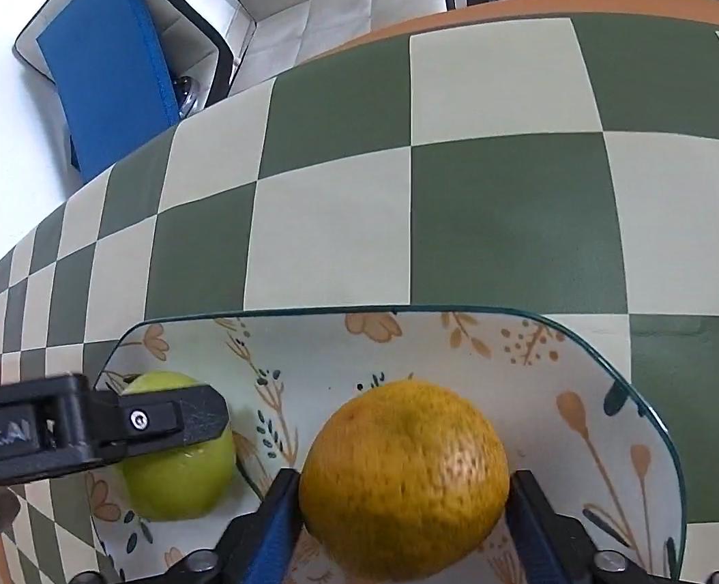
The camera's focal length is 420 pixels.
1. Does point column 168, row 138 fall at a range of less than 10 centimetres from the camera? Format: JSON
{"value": false}
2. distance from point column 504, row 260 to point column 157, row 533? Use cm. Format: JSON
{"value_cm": 21.3}
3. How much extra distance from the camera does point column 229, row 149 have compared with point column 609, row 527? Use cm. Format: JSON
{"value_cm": 12.3}
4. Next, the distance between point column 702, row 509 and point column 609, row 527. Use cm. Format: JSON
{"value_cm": 4.2}
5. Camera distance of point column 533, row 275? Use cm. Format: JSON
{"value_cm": 13.9}
